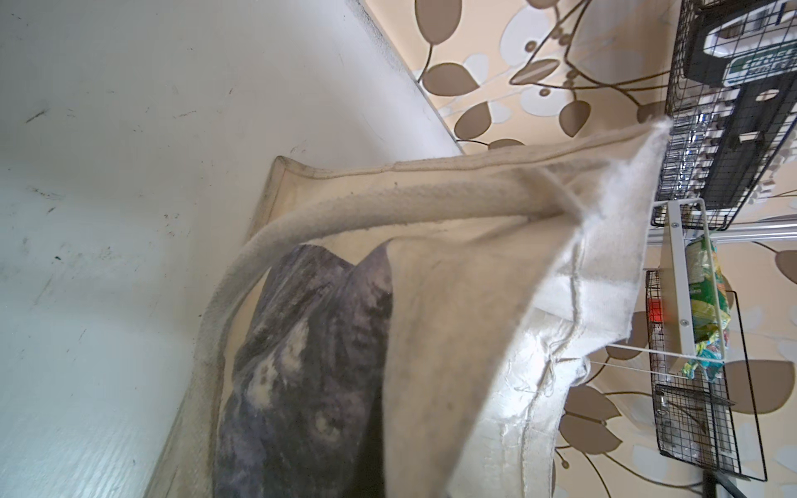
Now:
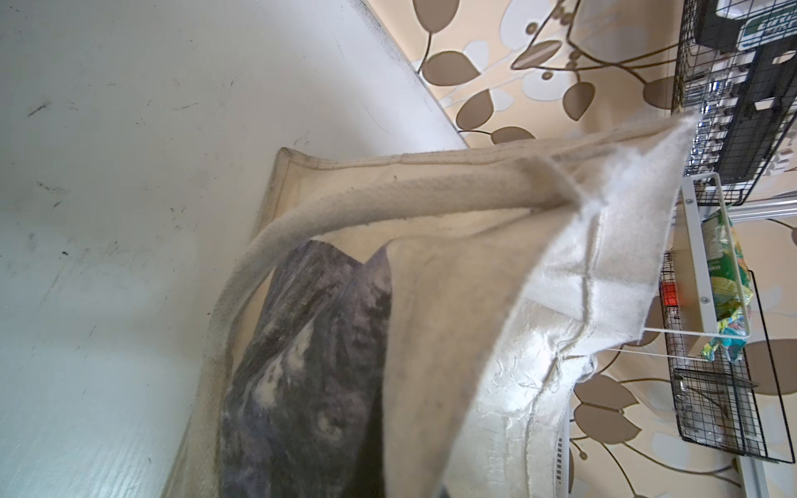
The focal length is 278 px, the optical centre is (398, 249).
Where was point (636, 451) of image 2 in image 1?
[616, 462]
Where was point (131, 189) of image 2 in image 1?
[126, 196]
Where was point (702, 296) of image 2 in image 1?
[681, 318]
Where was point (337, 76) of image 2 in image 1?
[336, 85]
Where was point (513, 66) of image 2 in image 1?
[512, 81]
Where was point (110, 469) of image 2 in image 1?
[94, 470]
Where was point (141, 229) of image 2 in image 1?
[134, 235]
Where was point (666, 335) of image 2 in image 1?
[649, 352]
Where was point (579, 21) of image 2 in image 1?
[577, 43]
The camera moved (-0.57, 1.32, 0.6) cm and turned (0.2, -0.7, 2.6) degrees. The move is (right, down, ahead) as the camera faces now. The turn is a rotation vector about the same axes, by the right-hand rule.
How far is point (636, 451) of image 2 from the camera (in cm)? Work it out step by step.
In image 1: (616, 462)
Lens distortion: small, but non-square pixels can throw off triangulation
Estimated depth ≈ 64.7 cm
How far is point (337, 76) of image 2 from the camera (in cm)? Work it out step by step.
In image 1: (336, 85)
Lens distortion: small, but non-square pixels can throw off triangulation
Estimated depth ≈ 35.3 cm
